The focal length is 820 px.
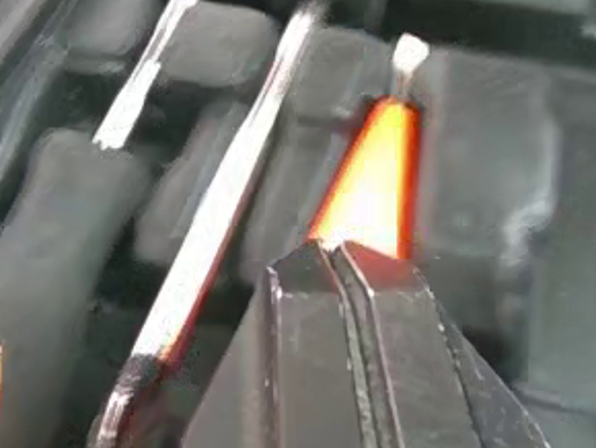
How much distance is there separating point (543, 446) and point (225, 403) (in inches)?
1.17

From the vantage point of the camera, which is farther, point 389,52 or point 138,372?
point 389,52

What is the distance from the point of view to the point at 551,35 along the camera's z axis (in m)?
0.152

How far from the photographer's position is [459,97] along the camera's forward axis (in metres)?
0.128

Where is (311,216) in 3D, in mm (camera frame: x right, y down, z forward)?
(2, -1, 118)

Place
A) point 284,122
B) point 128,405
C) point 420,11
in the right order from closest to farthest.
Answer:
point 128,405 < point 284,122 < point 420,11

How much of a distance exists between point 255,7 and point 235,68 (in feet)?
0.106

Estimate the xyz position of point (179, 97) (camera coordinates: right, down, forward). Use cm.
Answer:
(-1.9, -2.0, 13.1)

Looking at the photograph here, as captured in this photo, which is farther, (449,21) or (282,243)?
(449,21)

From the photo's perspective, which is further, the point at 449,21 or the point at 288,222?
the point at 449,21

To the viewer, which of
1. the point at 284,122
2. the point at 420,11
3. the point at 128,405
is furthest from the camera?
the point at 420,11

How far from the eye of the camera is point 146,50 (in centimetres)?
13.6

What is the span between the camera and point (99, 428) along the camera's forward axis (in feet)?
0.333

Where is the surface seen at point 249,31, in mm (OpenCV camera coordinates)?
(-8, -32, 136)

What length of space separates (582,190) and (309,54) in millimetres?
50

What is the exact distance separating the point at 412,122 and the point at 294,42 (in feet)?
0.081

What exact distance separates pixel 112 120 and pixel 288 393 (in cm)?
7.1

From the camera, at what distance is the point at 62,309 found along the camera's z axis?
10.3cm

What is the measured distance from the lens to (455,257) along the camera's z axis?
0.358ft

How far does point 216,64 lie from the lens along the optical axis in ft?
0.431

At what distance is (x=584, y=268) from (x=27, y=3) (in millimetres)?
98

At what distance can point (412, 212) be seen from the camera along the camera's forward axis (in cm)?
11.7

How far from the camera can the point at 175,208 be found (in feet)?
0.384
